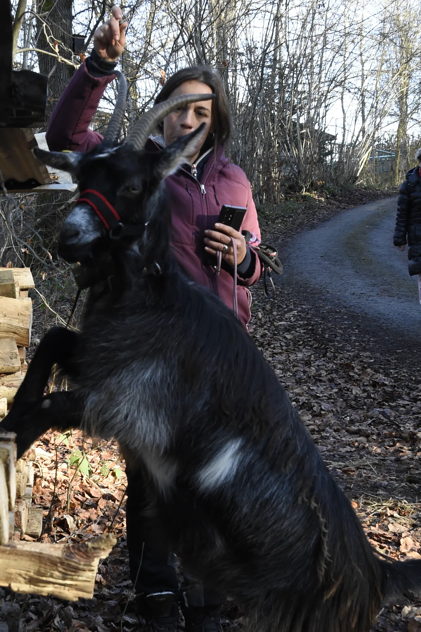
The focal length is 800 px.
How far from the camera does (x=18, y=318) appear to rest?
4810 mm

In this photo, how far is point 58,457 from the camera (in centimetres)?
603

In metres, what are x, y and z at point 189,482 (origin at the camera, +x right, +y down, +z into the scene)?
(-0.08, 0.65, 3.10)

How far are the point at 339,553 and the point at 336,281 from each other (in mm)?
13348

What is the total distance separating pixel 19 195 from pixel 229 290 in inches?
183

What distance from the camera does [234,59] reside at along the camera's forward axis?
1689 centimetres

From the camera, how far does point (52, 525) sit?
16.4 ft

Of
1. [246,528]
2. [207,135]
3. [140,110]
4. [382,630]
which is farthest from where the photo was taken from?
[140,110]

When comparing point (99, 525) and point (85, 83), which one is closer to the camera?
point (85, 83)

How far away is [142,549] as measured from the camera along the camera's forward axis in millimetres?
3685

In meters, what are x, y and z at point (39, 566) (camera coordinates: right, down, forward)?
(-0.57, 0.84, 2.65)

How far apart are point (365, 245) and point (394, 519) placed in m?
15.0

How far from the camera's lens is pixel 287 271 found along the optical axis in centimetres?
1729

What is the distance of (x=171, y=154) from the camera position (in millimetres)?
3103

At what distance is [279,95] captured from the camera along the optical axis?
2507 centimetres

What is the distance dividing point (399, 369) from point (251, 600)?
24.8 ft

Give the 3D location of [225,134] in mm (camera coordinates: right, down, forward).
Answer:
(66, -823, 3625)

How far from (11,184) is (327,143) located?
1112 inches

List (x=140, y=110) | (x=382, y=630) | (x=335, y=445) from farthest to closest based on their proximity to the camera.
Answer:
(x=140, y=110), (x=335, y=445), (x=382, y=630)

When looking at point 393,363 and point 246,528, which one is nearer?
point 246,528

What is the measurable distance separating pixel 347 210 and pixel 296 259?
32.7 ft

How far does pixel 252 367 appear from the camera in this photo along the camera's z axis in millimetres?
3157

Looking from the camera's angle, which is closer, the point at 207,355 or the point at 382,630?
the point at 207,355
